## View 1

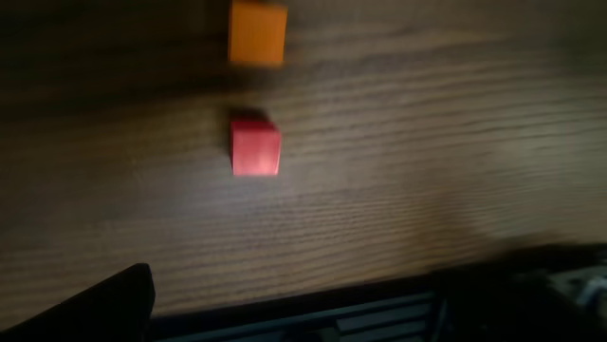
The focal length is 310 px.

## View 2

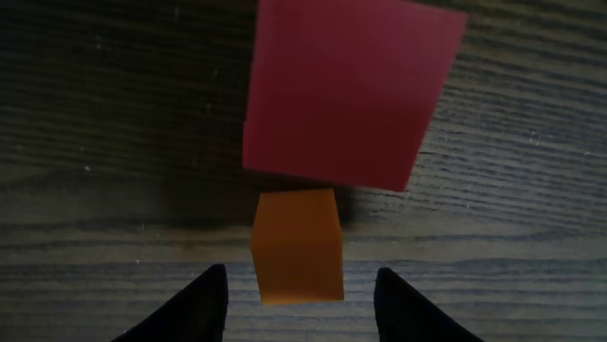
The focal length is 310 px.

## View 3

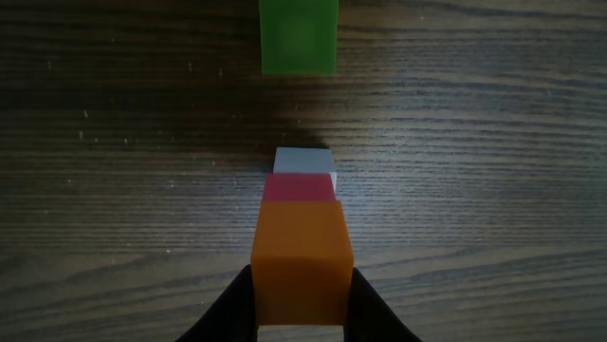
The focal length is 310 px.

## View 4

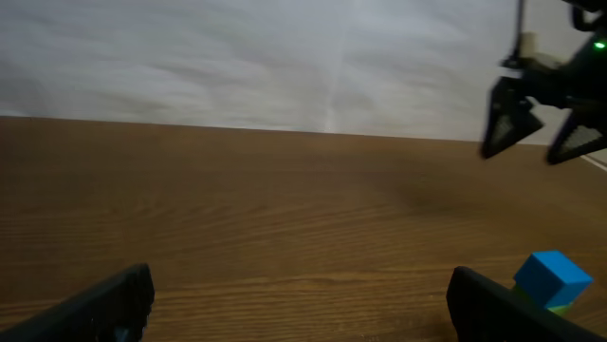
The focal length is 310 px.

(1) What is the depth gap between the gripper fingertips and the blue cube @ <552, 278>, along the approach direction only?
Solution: 10.7 cm.
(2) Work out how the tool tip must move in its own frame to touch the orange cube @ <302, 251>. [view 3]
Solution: Right 0.2 cm, up 2.0 cm and back 0.7 cm.
